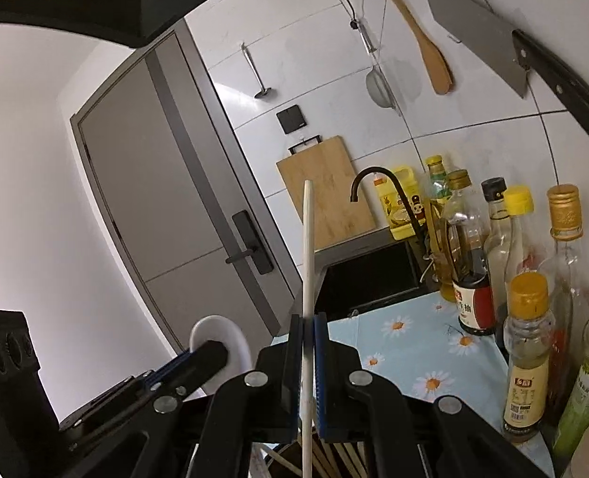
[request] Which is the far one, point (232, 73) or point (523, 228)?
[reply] point (232, 73)
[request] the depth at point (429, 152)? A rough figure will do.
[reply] around 29 in
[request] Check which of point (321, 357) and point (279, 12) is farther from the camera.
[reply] point (279, 12)
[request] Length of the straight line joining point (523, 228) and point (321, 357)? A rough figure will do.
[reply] around 10 in
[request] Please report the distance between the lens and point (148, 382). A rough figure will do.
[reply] around 6 in
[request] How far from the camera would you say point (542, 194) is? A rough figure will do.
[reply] around 9 in
